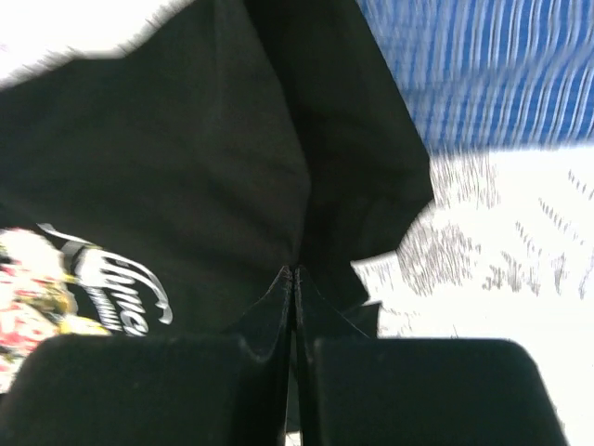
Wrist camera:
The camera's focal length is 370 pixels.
Depth to the point at 238,32, please. -> 16.8 centimeters.
The point at 460,112 to the point at 527,244, how far? -> 10.3 centimeters.
Please tell me the depth of the point at 308,31 as seen from the camera. -> 16.5 centimeters.
Determine whether the point at 460,112 or the point at 96,242 is closer to the camera. -> The point at 460,112.
What is the depth value of the point at 527,244? -> 22.1 centimeters.
Give me the range from the camera to the point at 28,115. -> 22.2 centimeters.
